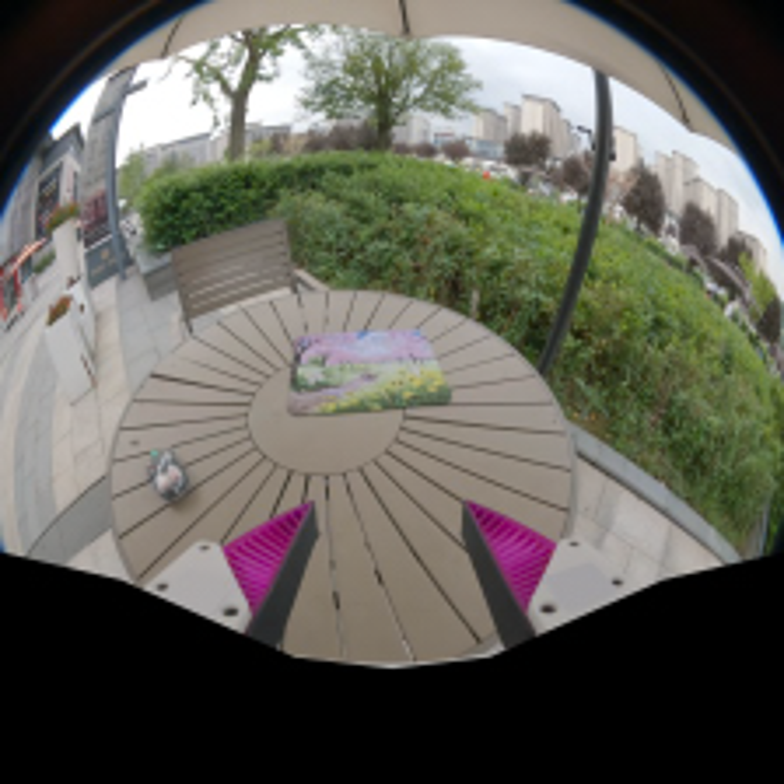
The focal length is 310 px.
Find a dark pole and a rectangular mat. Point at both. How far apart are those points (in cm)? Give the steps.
Dark pole: at (582, 239), depth ≈ 68.7 cm
Rectangular mat: at (369, 369), depth ≈ 54.4 cm
Difference across the image ≈ 72.6 cm
Depth difference = 68.7 - 54.4 = 14.3 cm
Total distance = √(difference across the image² + depth difference²) = √(72.6² + 14.3²) = 74.0 cm
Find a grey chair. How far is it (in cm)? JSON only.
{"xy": [232, 260], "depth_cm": 99.9}
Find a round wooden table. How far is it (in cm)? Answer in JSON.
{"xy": [439, 439], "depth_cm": 44.6}
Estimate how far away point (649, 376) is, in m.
1.247
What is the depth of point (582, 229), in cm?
67.1
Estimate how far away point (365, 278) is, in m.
2.375
